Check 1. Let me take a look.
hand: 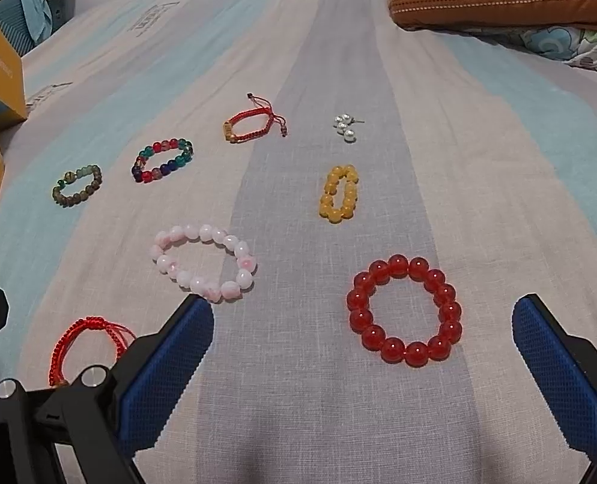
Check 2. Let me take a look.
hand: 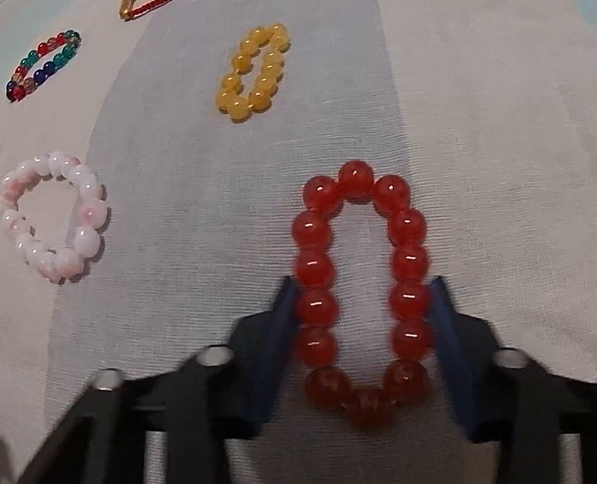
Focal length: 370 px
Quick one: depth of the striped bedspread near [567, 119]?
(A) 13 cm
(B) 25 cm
A
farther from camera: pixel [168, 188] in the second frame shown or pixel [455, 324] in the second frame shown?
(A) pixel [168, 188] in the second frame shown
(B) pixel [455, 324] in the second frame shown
A
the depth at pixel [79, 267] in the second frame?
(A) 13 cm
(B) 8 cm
A
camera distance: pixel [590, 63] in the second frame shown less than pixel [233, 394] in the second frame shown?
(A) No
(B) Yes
A
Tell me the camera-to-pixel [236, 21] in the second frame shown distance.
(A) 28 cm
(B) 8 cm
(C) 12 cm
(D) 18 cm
D
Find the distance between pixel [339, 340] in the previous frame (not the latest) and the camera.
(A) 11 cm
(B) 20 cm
B
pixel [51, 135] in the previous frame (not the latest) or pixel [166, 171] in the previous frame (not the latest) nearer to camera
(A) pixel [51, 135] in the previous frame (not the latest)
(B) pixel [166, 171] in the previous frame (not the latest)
B
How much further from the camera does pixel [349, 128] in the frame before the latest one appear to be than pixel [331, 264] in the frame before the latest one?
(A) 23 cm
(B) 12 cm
B
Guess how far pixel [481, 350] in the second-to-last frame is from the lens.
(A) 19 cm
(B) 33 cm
A
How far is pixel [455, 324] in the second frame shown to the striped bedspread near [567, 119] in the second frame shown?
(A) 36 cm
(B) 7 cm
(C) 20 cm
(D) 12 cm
D
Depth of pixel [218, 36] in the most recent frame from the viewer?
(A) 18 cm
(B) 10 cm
A
